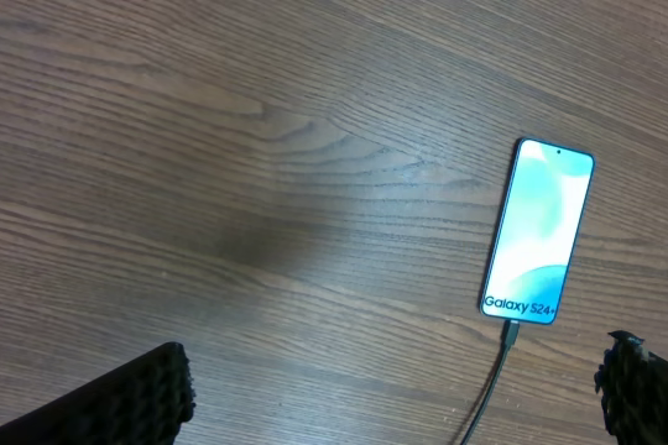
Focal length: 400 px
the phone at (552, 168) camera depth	341 mm
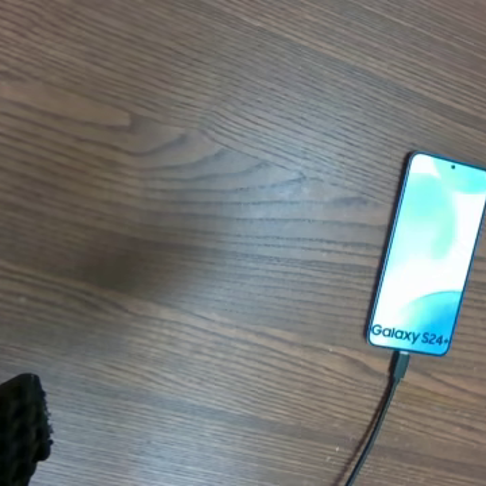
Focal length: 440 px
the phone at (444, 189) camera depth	340 mm
